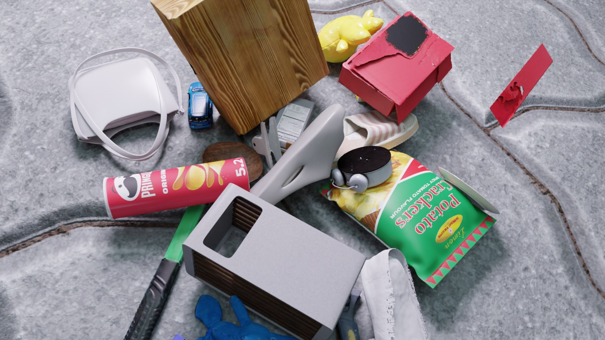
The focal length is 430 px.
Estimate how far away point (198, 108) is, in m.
0.859
